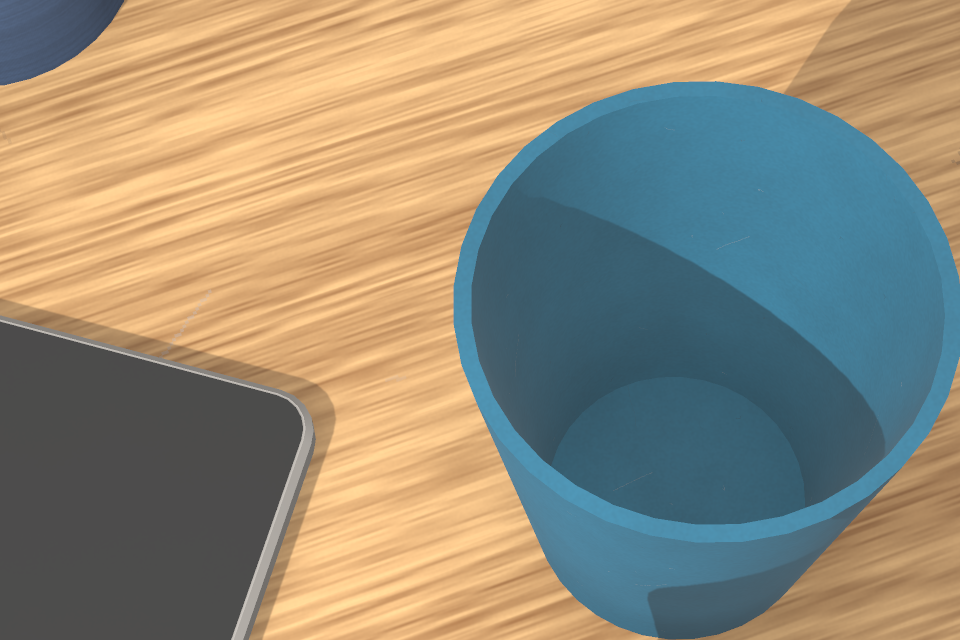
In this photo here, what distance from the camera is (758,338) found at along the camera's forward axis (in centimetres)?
43.6

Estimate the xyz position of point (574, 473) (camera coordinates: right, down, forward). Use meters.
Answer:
(0.020, 0.032, 0.451)

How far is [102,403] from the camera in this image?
0.46 meters

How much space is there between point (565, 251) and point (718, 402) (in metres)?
0.07

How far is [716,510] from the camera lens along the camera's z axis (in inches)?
17.58

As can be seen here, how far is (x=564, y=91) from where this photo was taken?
1.619 feet

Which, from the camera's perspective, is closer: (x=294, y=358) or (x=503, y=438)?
(x=503, y=438)

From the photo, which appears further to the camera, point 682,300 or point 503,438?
point 682,300

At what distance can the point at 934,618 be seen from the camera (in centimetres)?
44.0

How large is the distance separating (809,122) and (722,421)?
0.321 ft

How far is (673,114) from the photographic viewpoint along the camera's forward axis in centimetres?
38.1

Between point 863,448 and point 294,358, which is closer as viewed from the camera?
point 863,448

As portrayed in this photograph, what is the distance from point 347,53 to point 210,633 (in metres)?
0.14

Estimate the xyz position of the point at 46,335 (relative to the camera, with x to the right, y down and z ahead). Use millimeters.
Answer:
(-93, 3, 463)

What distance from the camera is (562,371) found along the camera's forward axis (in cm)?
43.5

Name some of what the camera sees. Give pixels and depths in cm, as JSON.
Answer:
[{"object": "cup", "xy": [702, 343], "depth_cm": 44.6}]

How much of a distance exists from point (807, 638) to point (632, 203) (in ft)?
0.33

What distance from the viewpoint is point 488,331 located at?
0.38 metres
